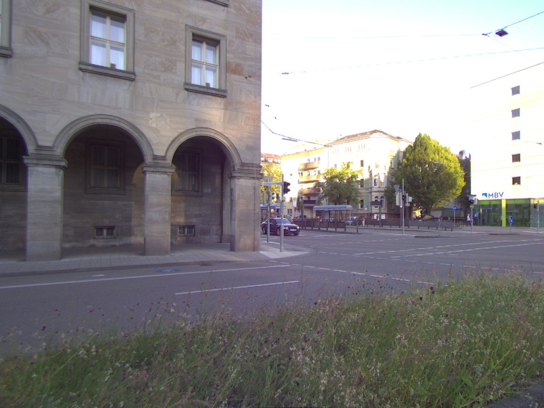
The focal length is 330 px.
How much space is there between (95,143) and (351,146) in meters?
56.4

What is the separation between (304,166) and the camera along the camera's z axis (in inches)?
3004

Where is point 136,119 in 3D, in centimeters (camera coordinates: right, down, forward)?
(-514, -309, 1318)

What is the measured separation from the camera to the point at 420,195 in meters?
53.4

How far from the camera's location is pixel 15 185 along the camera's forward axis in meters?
14.4

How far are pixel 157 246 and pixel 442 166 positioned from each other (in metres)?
52.5

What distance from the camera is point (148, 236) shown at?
13303 mm

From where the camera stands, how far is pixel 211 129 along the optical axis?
1439 cm

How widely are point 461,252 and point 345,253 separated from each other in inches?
194

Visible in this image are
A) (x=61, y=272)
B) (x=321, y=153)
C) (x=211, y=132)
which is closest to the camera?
(x=61, y=272)

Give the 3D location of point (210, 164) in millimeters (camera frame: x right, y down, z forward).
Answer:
(-3186, -1986, 17949)

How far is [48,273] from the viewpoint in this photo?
10056mm

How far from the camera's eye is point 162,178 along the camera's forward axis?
1356 centimetres

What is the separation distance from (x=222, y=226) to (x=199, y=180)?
259cm

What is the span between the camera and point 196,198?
17.6 metres

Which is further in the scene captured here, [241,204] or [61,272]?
[241,204]

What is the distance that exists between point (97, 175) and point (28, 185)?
4.25 meters

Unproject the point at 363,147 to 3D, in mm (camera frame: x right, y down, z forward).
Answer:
(17837, -10540, 63981)

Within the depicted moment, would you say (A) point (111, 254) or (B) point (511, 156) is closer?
(A) point (111, 254)

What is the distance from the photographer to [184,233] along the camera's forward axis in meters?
17.4

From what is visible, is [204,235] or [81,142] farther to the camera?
[204,235]

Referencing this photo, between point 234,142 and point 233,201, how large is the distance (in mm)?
2531

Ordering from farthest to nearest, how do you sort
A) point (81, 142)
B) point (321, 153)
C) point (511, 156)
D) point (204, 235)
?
point (321, 153) → point (511, 156) → point (204, 235) → point (81, 142)
